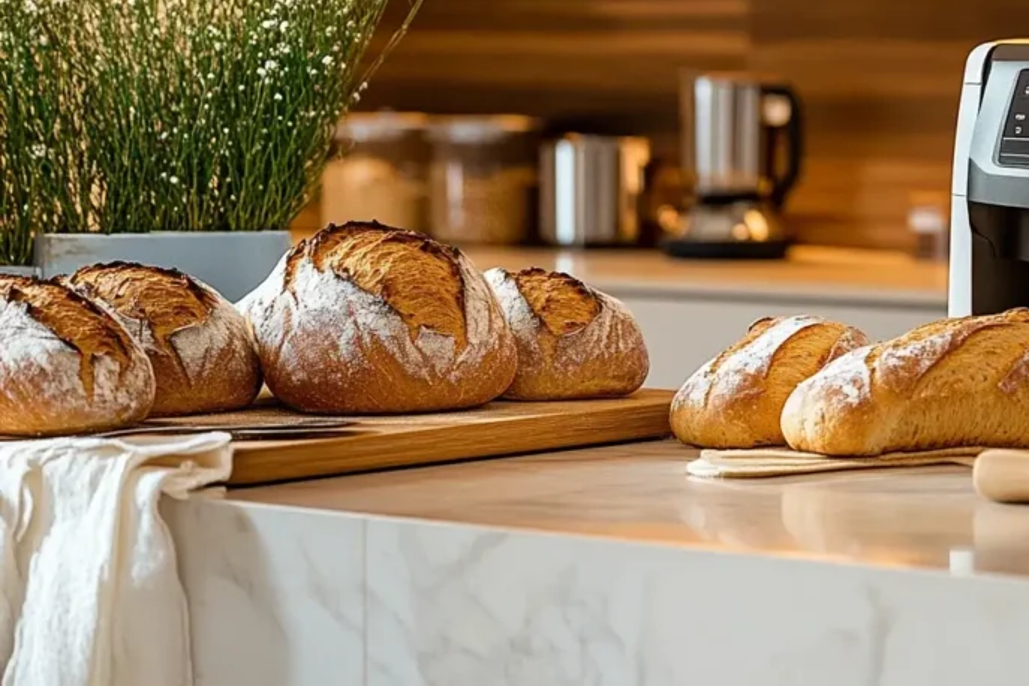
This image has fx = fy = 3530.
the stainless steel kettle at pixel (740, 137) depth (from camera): 4910mm
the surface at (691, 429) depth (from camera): 2665mm
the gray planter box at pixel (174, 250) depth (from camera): 2946mm
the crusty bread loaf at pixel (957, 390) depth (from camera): 2571mm
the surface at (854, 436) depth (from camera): 2542mm
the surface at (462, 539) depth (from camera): 2307mm
